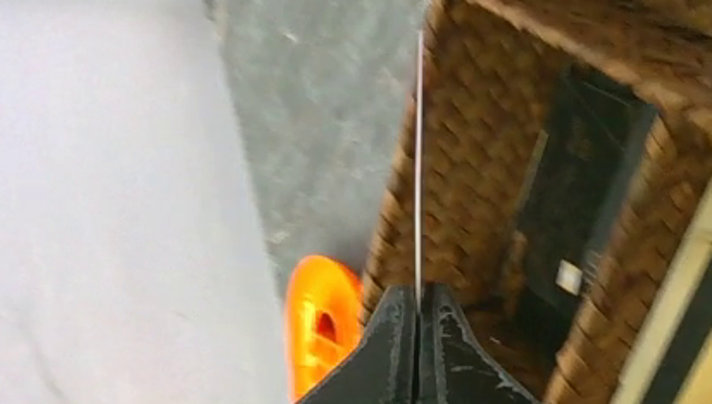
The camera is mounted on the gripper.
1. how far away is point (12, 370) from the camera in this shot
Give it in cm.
51.9cm.
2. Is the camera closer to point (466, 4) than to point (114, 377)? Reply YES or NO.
YES.
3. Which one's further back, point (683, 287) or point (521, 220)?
Point (521, 220).
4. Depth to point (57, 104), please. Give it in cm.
58.2cm.
